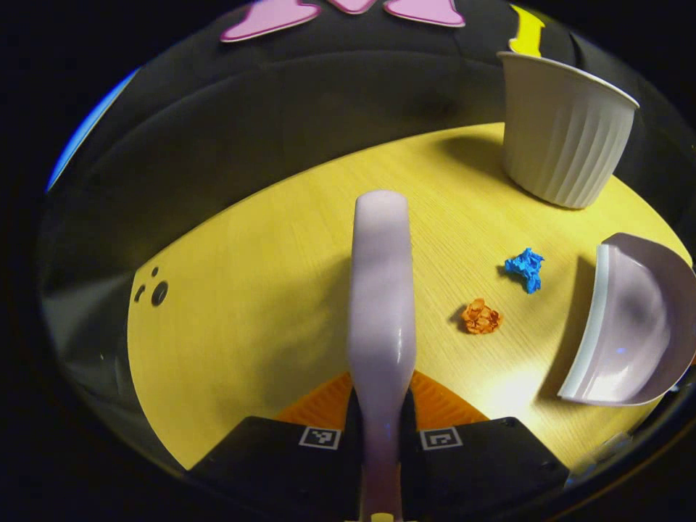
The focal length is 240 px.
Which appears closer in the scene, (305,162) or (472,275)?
(472,275)

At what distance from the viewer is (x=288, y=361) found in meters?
0.178

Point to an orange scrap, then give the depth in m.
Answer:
(481,317), 0.155 m

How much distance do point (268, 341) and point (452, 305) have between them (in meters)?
0.166

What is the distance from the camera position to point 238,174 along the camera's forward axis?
30.4 cm

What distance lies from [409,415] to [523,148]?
32.1cm

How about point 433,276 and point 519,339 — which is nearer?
point 519,339

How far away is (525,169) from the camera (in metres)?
0.207

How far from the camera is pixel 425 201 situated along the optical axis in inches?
9.74

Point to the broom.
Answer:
[381,291]

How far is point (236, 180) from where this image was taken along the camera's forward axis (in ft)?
1.029

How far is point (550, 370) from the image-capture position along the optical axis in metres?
0.112

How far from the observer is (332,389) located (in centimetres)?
11.0

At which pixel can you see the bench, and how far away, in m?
(262,275), 0.240 m

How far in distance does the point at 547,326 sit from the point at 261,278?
28.3cm

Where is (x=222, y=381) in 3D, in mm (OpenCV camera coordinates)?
(-130, 133, 178)

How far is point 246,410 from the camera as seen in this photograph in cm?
15.6

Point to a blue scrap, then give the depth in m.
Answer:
(525,268), 0.163 m

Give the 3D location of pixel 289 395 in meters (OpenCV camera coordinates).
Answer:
(-0.053, 0.125, 0.159)

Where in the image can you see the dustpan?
[628, 326]

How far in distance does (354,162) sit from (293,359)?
1.007 feet

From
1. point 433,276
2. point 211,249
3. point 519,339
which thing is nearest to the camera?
point 519,339
